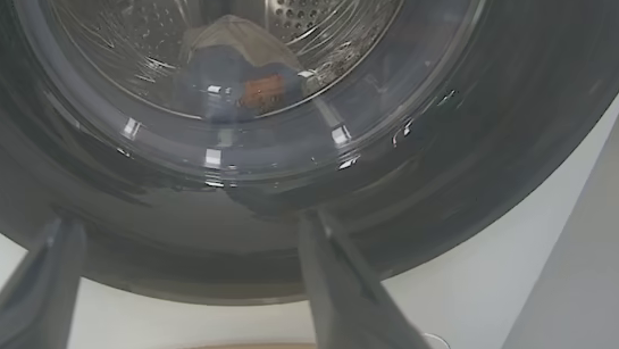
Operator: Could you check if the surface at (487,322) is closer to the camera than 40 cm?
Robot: no
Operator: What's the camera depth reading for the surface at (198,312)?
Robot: 48.3 cm
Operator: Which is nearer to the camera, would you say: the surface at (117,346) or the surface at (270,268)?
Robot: the surface at (270,268)
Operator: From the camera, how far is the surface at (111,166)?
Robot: 37.3 cm
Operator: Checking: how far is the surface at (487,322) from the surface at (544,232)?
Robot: 11.3 cm
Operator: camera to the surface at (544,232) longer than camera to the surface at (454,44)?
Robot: yes
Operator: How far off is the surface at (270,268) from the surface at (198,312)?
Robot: 10.7 cm
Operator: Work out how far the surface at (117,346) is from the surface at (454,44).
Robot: 37.6 cm
